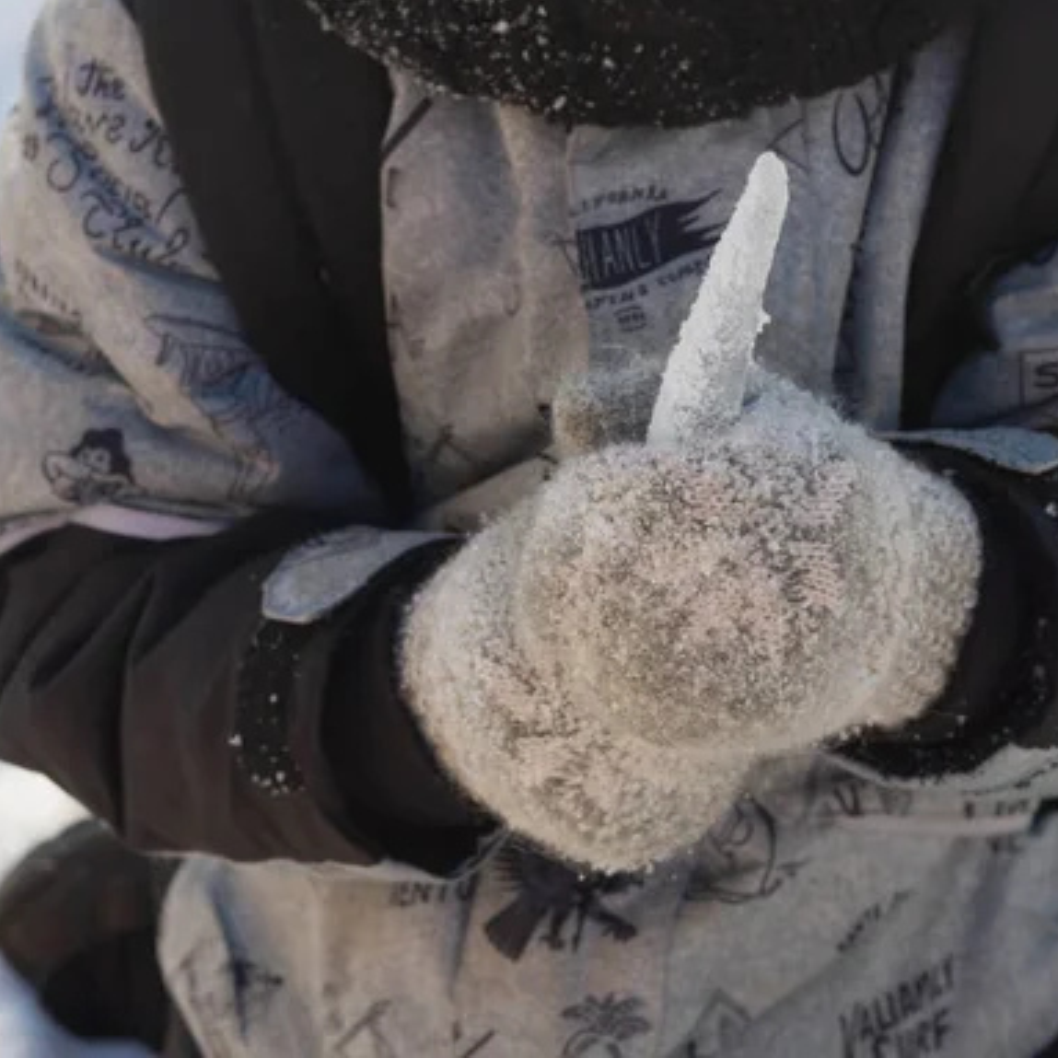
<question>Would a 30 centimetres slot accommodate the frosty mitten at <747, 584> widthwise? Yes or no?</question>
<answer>Yes.</answer>
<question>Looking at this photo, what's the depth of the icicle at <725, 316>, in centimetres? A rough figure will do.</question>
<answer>~97 centimetres.</answer>
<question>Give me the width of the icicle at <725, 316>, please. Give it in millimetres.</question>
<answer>~24 millimetres.</answer>
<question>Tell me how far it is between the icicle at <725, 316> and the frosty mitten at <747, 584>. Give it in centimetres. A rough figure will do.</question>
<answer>~9 centimetres.</answer>
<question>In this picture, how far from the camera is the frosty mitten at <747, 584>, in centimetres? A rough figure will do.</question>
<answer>~99 centimetres.</answer>
